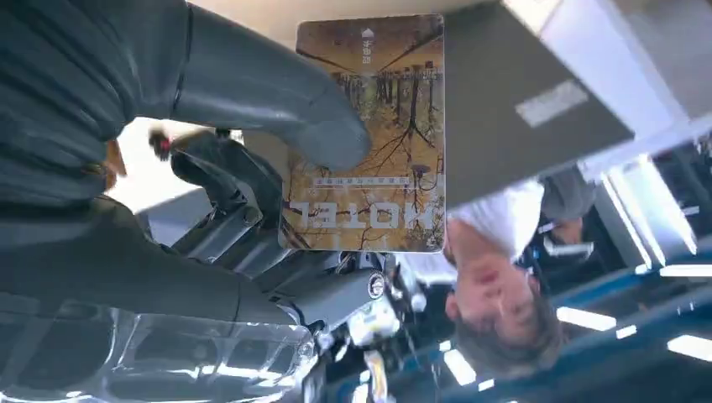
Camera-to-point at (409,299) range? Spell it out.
Seven feet
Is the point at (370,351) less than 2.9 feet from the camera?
No
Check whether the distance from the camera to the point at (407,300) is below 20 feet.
Yes
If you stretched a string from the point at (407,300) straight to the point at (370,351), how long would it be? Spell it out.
One foot
